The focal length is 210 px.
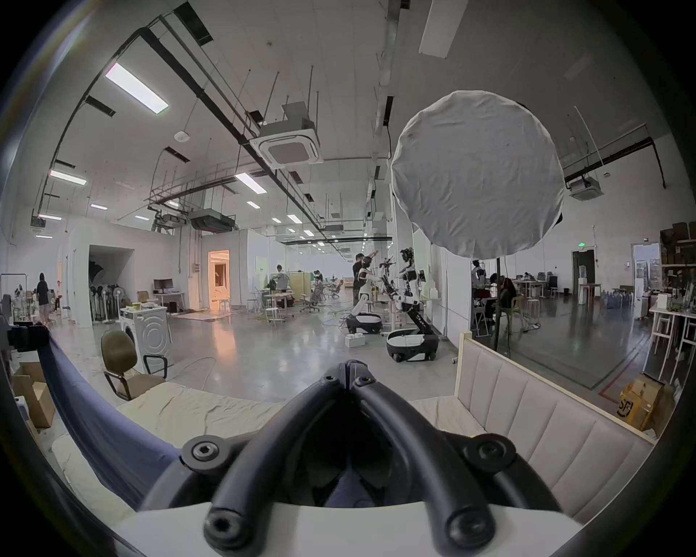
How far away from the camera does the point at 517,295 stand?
129.49 inches

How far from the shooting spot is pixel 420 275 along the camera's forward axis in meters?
2.613

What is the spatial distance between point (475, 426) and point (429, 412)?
263 millimetres

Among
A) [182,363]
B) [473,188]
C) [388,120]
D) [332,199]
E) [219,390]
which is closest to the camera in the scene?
[473,188]

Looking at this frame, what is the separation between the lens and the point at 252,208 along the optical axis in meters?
7.545

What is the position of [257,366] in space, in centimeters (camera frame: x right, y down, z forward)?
(-129.2, 124.9, 257.0)

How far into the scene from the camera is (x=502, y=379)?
1.925 feet

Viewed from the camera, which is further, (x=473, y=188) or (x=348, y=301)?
(x=348, y=301)

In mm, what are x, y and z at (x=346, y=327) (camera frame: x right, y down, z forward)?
(-43, 1143, 4688)

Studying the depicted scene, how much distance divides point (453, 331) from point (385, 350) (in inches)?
44.69

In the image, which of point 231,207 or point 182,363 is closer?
point 182,363

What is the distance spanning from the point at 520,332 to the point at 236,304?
8457mm

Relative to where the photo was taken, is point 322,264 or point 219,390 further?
point 322,264

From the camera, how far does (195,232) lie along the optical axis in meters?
6.567

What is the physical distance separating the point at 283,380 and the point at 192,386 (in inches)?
45.32

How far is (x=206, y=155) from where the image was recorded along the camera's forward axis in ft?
15.716

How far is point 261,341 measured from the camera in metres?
3.766

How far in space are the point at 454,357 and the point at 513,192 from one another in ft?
8.290

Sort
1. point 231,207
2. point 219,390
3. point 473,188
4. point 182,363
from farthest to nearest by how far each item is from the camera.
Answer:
1. point 231,207
2. point 182,363
3. point 219,390
4. point 473,188

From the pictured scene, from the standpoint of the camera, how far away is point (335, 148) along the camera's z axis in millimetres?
5650

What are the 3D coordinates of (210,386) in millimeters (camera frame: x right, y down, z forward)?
(-1616, 1254, 1840)

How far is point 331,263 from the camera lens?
7.634 m

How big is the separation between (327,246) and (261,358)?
5.445m
